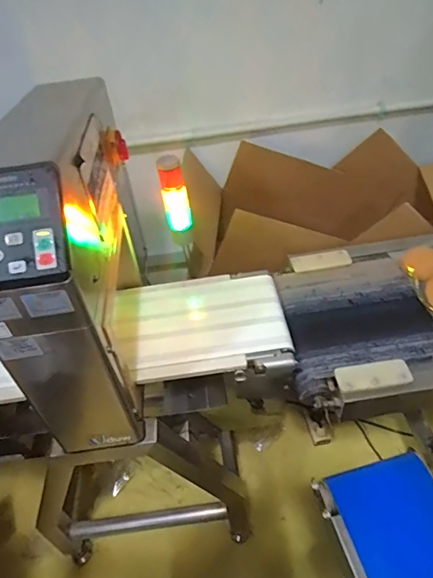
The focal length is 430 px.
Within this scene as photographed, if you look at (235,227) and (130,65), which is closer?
(235,227)

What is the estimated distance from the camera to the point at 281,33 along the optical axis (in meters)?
1.416

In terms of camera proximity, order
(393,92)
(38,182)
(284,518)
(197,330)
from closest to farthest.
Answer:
(38,182) → (197,330) → (284,518) → (393,92)

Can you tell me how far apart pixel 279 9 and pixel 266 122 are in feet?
1.240

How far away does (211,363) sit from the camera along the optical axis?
2.833 ft

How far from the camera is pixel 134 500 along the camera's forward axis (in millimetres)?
1407

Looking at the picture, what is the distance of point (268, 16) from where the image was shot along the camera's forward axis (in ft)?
4.498

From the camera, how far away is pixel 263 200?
5.230ft

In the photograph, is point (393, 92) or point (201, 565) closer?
point (201, 565)

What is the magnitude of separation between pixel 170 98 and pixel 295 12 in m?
0.474

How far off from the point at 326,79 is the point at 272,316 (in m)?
1.065

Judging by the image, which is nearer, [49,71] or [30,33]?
[30,33]

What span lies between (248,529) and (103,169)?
108.9cm

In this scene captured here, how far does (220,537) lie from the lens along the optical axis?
4.181 ft

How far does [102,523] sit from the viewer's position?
1.181 meters

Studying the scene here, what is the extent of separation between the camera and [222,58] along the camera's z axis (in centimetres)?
145.2

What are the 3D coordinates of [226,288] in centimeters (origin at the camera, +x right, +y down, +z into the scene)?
(2.3, -0.2, 101.7)

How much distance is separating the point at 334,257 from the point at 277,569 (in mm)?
868

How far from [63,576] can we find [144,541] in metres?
0.243

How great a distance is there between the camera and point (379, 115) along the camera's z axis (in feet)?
5.279

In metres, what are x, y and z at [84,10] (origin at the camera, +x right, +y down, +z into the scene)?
(-0.332, -0.703, 1.097)

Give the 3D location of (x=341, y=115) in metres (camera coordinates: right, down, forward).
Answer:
(0.477, -0.660, 1.652)

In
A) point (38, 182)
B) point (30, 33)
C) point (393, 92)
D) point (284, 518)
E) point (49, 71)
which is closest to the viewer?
point (38, 182)
